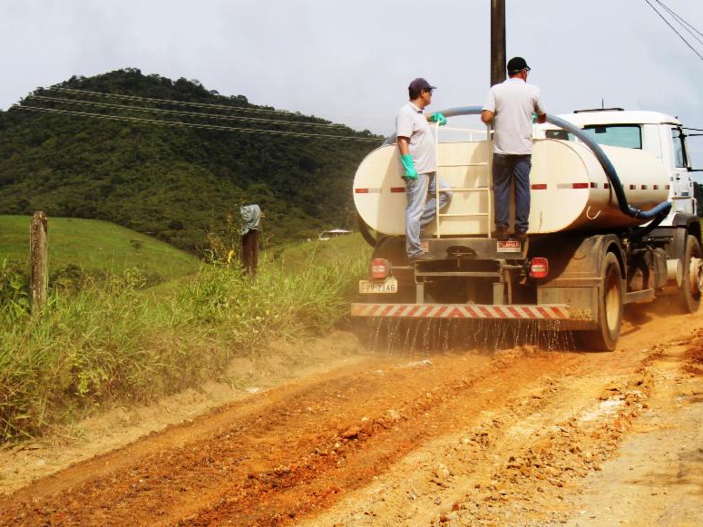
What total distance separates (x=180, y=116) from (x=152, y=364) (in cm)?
6391

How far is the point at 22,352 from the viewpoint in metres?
6.59

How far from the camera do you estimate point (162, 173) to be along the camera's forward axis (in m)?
59.3

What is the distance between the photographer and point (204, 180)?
58.0m

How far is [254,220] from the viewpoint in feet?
35.2

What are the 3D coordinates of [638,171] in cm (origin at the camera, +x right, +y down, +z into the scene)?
(369, -118, 1120)

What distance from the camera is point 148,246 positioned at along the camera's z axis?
4336cm

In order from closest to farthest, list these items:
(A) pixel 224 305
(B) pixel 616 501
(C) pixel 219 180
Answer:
(B) pixel 616 501 → (A) pixel 224 305 → (C) pixel 219 180

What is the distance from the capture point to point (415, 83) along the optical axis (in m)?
9.66

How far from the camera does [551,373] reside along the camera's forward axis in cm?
861

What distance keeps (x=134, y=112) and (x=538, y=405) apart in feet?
217

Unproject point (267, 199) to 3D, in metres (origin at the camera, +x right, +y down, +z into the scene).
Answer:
(-5.14, -3.93, 53.34)

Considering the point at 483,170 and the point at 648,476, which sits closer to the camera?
the point at 648,476

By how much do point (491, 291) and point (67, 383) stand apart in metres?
5.13

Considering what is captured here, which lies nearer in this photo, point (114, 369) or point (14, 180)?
point (114, 369)

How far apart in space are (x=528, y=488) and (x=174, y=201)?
170 feet

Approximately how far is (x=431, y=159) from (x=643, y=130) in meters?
4.67

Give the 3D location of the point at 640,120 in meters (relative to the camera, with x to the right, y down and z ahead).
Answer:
(4.26, -2.11, 12.81)

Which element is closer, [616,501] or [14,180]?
[616,501]

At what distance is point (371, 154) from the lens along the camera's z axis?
10.1 metres

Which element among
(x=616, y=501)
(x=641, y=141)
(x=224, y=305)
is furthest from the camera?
(x=641, y=141)

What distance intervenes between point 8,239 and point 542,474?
44.2m

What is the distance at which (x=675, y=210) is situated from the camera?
13384 mm
